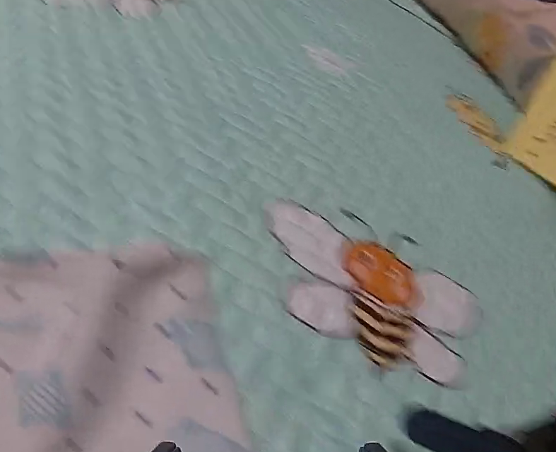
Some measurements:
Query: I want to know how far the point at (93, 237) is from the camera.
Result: 25.2 cm.
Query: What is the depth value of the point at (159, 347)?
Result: 22.0 cm.
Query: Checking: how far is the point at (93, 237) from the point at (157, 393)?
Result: 9.0 cm.
